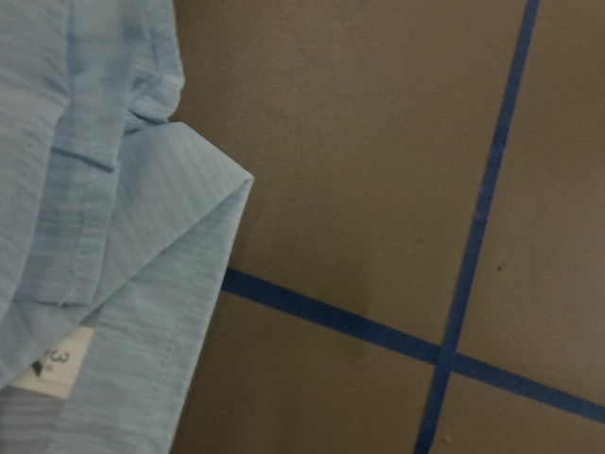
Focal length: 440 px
The camera sees the spot at pixel (440, 144) at a depth of 23.9 cm.
Relative to the camera, the spot at pixel (319, 288) sits at a depth of 20.1 cm.
The range from the camera to the spot at pixel (266, 427) is 18.5 cm.
The distance of the spot at pixel (266, 427) from the spot at pixel (357, 439) is about 4.5 cm.
The actual distance between the spot at pixel (440, 144) and the spot at pixel (1, 300) is close to 21.2 cm.
The camera depth at the spot at pixel (421, 305) is 22.2 cm.
Seen from the camera, of the spot at pixel (22, 431) and the spot at pixel (357, 439) the further one is the spot at pixel (357, 439).
The camera sees the spot at pixel (1, 300) at a depth of 15.0 cm.
